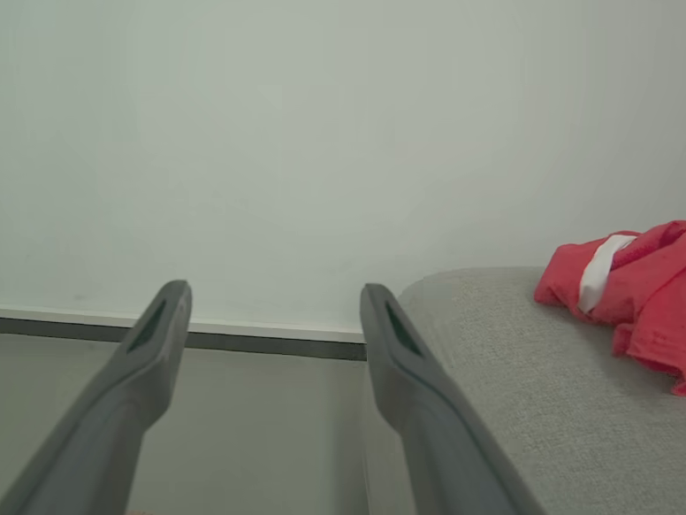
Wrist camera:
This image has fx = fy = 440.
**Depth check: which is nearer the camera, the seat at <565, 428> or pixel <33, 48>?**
the seat at <565, 428>

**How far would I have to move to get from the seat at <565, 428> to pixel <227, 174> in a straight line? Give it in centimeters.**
56.9 cm

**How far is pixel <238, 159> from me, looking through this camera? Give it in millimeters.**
678 mm

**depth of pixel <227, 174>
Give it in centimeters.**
68.7 cm

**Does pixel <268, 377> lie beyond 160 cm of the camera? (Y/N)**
N

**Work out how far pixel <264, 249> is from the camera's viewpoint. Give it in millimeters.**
748 mm

